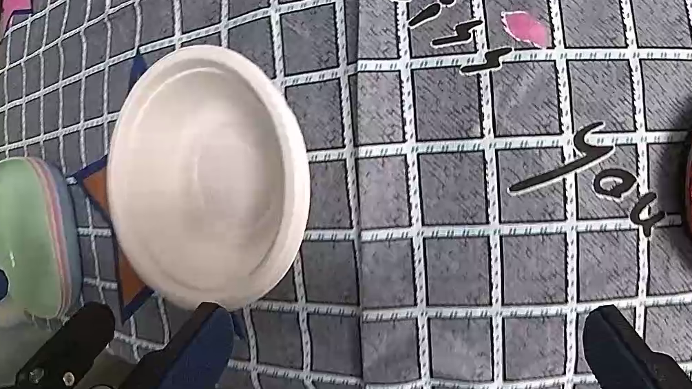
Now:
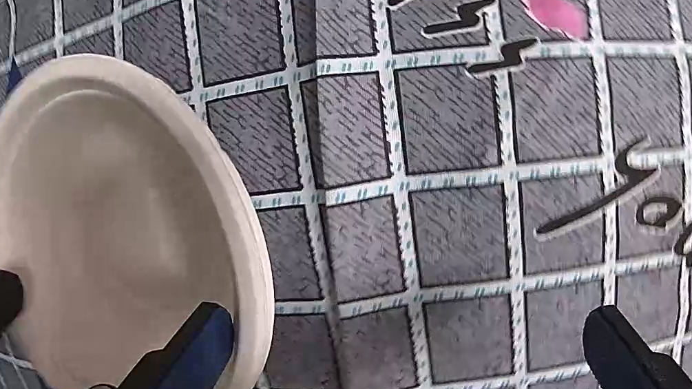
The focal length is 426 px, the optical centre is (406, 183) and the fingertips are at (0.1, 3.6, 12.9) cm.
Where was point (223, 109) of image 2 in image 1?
[296, 92]
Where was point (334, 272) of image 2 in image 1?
[360, 206]
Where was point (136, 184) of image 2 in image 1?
[228, 137]
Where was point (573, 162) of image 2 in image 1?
[538, 138]
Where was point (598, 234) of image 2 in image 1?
[560, 196]
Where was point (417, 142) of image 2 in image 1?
[424, 119]
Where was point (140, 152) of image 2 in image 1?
[235, 113]
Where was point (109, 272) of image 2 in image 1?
[204, 204]
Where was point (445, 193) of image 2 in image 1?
[443, 155]
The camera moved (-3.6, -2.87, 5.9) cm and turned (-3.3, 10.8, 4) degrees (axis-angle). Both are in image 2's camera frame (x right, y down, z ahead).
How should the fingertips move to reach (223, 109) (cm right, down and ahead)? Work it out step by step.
In image 1: (296, 92)
Lens distortion: significant, but it mostly cancels in the depth
With the camera's turn undone = (296, 92) rotated by (3.3, -10.8, -4) degrees = (195, 70)
Disparity in y = 70 − 109 = -39 px
Pixels from centre = 70 − 183 = -113 px
Depth = (focal length × move down − pixels from centre × move ahead) ÷ disparity = (426 × (-2.87) − (-113) × 5.9) ÷ (-39) = (-1222.62 − (-666.7)) ÷ (-39) = -555.92 ÷ (-39) = 14.3 cm
Right of the camera ≈ -6.6 cm
Down from the camera ≈ -2.7 cm
From the fingertips = (right, down, depth) − fingertips = (-6.6, -2.7, 14.3) − (0.1, 3.6, 12.9) = (-6.7, -6.3, 1.4) cm
Between the fingers? no
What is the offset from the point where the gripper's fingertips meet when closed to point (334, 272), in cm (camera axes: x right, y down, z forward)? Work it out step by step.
In image 1: (360, 206)
Lens distortion: small
With the camera's turn undone = (360, 206) rotated by (3.3, -10.8, -4) degrees = (277, 188)
Disparity in y = 188 − 272 = -84 px
Pixels from centre = 188 − 183 = 5 px
Depth = (focal length × move down − pixels from centre × move ahead) ÷ disparity = (426 × (-2.87) − 5 × 5.9) ÷ (-84) = (-1222.62 − 29.5) ÷ (-84) = -1252.12 ÷ (-84) = 14.9 cm
Right of the camera = (x − centre x) × depth ÷ focal length = (334 − 406) × 14.9 ÷ 426 = -2.5 cm
Down from the camera = (y − centre y) × depth ÷ focal length = (272 − 183) × 14.9 ÷ 426 = 3.1 cm
From the fingertips = (right, down, depth) − fingertips = (-2.5, 3.1, 14.9) − (0.1, 3.6, 12.9) = (-2.6, -0.5, 2.0) cm
Between the fingers? no
